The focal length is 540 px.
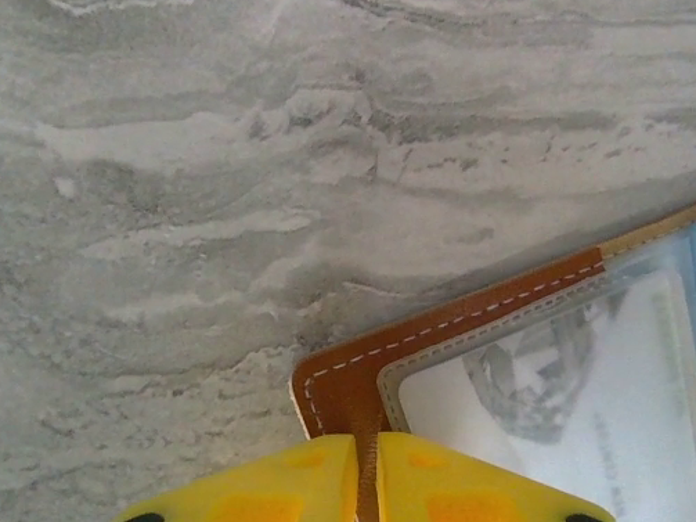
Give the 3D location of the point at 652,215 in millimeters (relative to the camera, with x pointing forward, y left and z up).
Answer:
(100, -57, 9)

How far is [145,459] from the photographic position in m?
0.09

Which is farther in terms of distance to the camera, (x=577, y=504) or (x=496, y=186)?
(x=496, y=186)

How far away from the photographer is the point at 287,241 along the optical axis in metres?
0.08

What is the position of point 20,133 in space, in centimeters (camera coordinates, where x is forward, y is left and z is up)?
(7.3, 4.4, 1.7)

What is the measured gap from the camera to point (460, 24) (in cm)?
8.3

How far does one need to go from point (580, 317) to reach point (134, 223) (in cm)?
7.7

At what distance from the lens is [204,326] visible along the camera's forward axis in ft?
0.28

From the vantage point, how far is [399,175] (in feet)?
0.28

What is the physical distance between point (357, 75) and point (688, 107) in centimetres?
6.2

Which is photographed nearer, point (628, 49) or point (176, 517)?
point (176, 517)

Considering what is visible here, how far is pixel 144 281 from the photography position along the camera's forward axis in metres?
0.08

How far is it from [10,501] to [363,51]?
87 millimetres

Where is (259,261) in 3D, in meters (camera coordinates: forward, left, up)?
(0.084, 0.014, 0.000)

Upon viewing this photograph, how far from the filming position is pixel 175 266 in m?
0.08

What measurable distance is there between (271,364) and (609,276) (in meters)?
0.06

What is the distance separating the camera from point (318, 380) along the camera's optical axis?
8.9 cm

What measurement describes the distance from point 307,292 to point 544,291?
1.64 inches

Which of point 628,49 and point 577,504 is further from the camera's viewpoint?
point 628,49

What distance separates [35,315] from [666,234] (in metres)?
0.11

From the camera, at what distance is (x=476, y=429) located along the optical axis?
3.74 inches
